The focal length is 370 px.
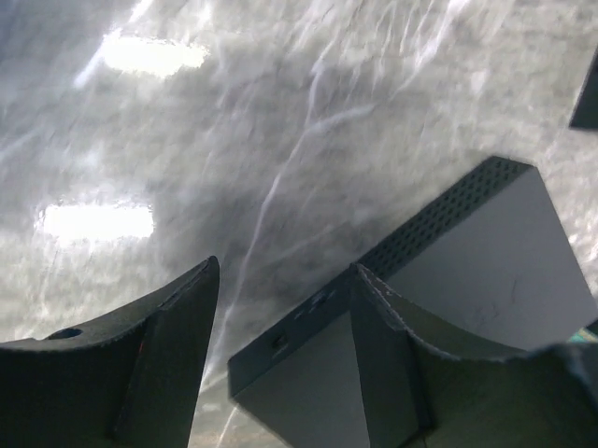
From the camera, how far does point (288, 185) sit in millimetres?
153

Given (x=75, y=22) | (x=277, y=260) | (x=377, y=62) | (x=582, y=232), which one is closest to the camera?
(x=75, y=22)

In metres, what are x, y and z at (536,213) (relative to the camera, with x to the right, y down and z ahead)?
(0.101, -0.006, 0.153)

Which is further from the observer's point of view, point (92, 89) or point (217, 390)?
point (217, 390)

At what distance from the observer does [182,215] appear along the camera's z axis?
0.148 m

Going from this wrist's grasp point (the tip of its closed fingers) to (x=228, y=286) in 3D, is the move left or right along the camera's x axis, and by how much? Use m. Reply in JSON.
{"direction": "left", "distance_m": 0.025}

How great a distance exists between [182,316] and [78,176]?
0.073 metres

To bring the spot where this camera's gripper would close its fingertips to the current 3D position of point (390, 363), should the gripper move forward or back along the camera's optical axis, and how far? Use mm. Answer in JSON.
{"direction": "back", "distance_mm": 63}

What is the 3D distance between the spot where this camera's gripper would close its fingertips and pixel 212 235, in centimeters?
3.3

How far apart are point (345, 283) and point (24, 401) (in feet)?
0.426

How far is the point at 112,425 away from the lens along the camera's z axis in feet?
0.229

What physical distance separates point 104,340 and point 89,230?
3.50 inches

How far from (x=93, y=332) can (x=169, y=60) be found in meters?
0.097

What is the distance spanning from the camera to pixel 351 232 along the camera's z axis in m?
0.166

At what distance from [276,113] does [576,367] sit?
127mm

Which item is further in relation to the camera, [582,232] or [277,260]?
[582,232]

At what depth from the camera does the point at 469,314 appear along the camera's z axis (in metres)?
0.164

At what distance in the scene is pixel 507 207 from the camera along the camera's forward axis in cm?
14.9

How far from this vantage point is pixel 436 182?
16.6 cm

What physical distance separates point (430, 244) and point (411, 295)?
0.92 inches

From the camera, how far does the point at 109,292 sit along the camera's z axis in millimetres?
153

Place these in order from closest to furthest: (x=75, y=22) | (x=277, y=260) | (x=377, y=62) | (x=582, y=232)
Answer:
(x=75, y=22) → (x=377, y=62) → (x=277, y=260) → (x=582, y=232)

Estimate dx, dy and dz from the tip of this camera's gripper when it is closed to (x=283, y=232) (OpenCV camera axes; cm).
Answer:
(0.0, -1.5, 1.0)

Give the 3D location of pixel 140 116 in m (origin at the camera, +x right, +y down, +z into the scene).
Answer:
(-0.057, -0.040, 0.133)

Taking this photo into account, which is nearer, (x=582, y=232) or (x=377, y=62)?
(x=377, y=62)

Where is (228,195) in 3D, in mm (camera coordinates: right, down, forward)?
(-28, -13, 149)

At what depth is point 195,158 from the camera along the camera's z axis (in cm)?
14.1
